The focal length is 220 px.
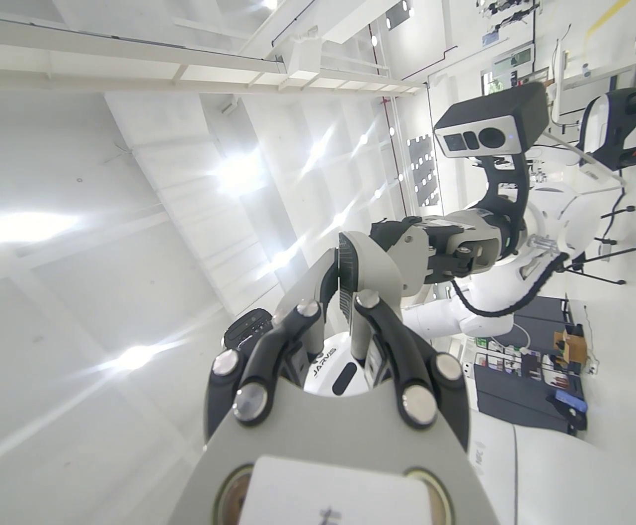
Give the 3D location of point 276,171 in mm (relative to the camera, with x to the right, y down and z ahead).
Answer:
(-923, -1113, 3336)

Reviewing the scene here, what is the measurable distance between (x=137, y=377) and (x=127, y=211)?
1.653 meters

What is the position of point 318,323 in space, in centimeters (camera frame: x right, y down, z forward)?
(-0.8, 3.3, 9.4)

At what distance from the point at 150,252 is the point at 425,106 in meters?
6.712

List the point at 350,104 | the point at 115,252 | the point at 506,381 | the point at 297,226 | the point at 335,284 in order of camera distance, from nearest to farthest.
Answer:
the point at 335,284 < the point at 115,252 < the point at 506,381 < the point at 297,226 < the point at 350,104

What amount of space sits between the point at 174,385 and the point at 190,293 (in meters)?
1.001

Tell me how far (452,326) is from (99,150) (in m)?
3.132

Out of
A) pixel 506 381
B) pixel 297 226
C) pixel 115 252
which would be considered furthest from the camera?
pixel 297 226

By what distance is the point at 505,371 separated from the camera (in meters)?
2.604

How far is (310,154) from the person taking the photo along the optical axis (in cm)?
397.5

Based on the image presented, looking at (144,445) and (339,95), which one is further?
(339,95)

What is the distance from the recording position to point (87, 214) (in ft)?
6.391

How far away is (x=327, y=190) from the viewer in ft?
13.997

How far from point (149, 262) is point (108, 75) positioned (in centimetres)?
163.4

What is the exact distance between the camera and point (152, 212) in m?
2.339

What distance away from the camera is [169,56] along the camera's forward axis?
1.822 m

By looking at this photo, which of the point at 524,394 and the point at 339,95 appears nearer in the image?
the point at 524,394

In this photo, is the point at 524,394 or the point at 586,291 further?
the point at 586,291

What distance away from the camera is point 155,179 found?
2.178 meters

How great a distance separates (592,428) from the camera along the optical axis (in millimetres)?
1818

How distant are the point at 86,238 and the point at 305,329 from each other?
2.888m

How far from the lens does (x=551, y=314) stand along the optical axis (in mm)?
2859

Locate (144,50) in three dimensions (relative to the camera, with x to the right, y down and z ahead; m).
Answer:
(-1.489, -1.502, 1.708)
